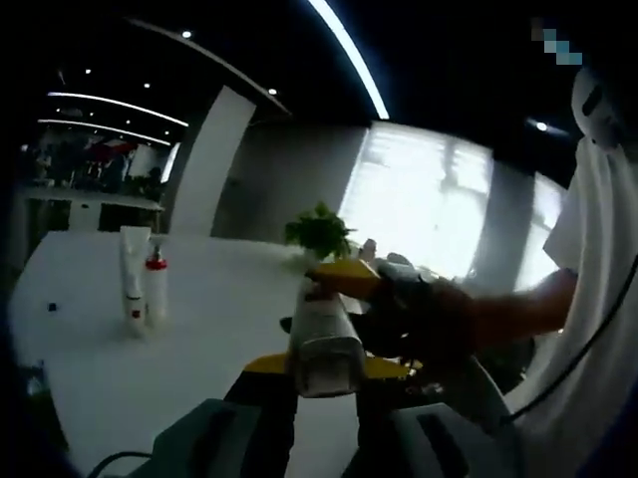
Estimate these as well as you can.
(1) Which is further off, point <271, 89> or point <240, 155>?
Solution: point <240, 155>
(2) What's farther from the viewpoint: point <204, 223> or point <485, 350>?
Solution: point <204, 223>
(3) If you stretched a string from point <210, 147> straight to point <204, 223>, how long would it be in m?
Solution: 1.00 m
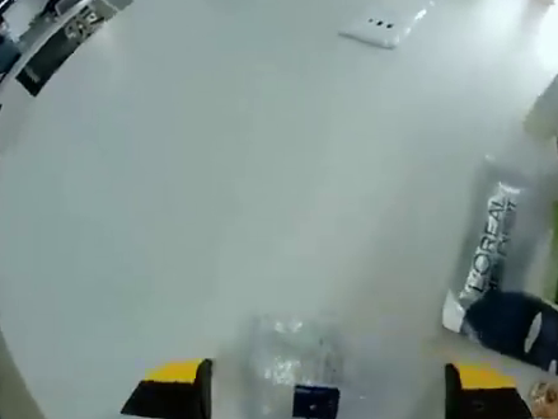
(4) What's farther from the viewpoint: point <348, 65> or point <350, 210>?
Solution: point <348, 65>
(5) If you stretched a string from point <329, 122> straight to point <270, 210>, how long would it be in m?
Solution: 0.07 m
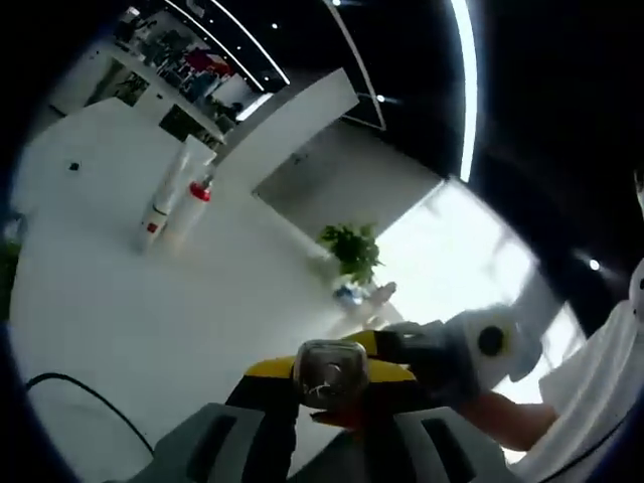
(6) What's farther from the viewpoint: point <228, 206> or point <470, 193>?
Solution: point <470, 193>
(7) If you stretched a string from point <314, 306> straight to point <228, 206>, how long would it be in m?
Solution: 0.47 m
